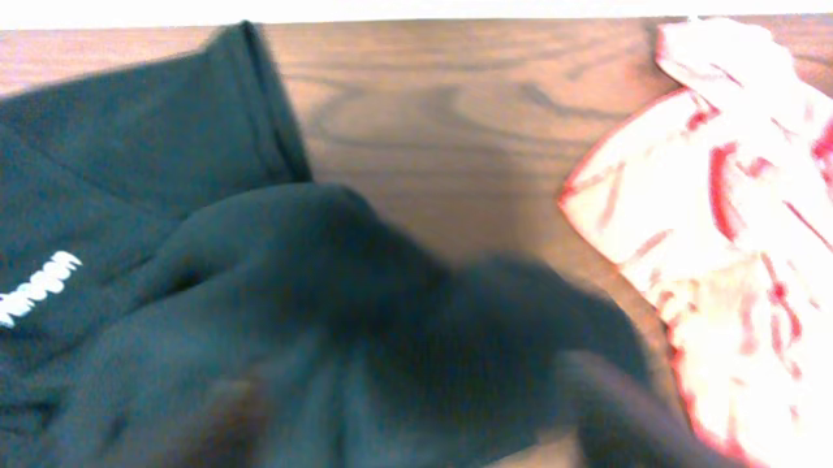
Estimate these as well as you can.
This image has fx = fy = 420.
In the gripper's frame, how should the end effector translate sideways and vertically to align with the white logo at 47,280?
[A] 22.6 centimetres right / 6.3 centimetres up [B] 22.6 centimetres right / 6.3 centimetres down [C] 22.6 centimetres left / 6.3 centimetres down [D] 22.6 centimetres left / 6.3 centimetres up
C
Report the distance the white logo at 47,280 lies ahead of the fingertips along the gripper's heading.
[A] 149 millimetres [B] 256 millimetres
A
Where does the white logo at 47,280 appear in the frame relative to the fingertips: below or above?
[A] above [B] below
A
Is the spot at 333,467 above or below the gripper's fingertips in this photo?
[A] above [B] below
B
